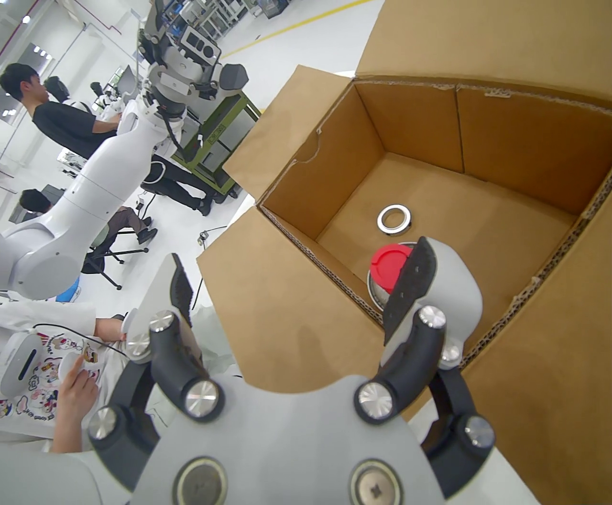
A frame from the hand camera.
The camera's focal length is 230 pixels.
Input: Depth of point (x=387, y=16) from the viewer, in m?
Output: Looks like 0.272 meters.
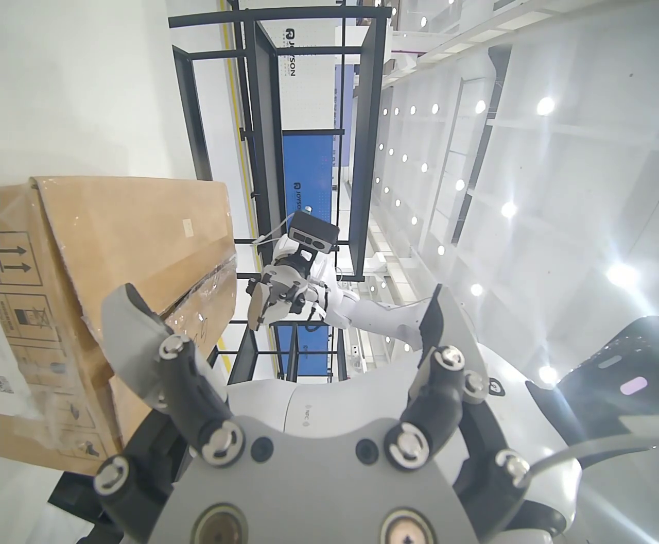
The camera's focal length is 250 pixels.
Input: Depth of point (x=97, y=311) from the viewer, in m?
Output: Looks like 0.162 meters.
